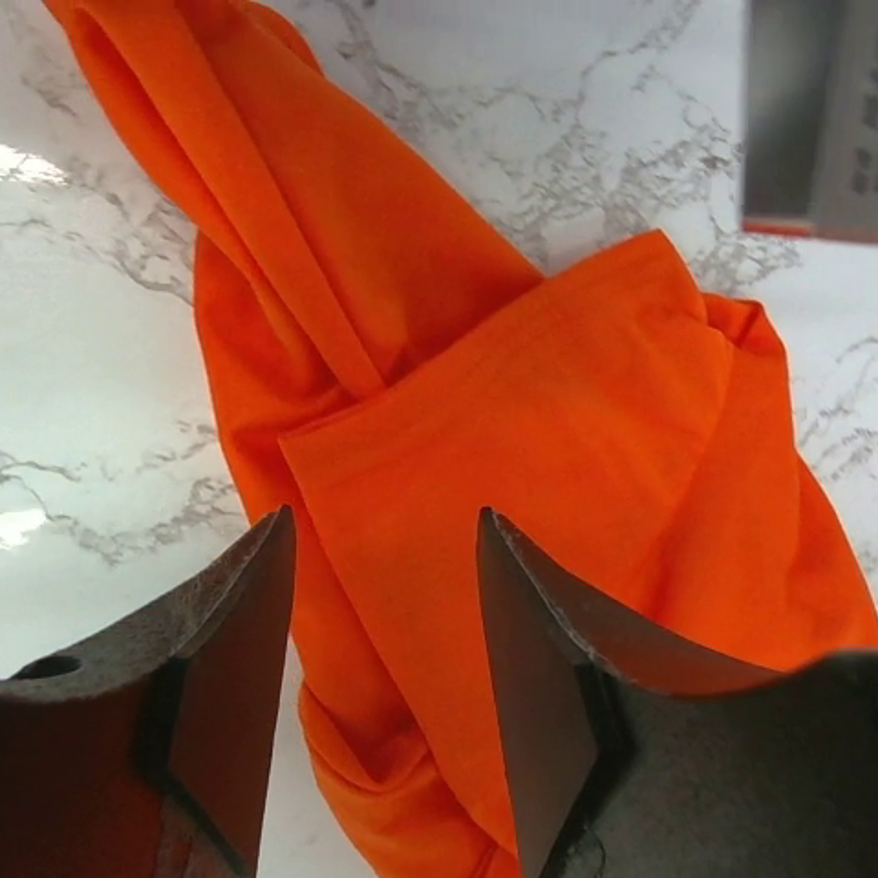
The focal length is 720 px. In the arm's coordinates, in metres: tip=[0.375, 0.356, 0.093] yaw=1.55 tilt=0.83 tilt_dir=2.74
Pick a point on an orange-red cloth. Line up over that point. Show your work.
Orange-red cloth: pixel (406, 383)
Going straight down, the gripper lands at: (318, 498)
Gap right in the image ~ 0.024 m
Gap up in the image ~ 0.032 m
Image right, in the arm's axes = (cos(yaw), sin(yaw)) = (cos(1.55), sin(1.55)) = (0.021, 1.000)
Image up, in the arm's axes = (-sin(yaw), cos(yaw)) = (-1.000, 0.021)
Move = gap right * image right + gap up * image up = 0.024 * (0.021, 1.000) + 0.032 * (-1.000, 0.021) = (-0.031, 0.025) m
Goal = tip + move = (0.375, 0.356) + (-0.031, 0.025) = (0.344, 0.381) m
Length of the move = sqrt((-0.031)**2 + 0.025**2) = 0.040 m
Already lined up (within 0.02 m)? 0.040 >= 0.02, so no
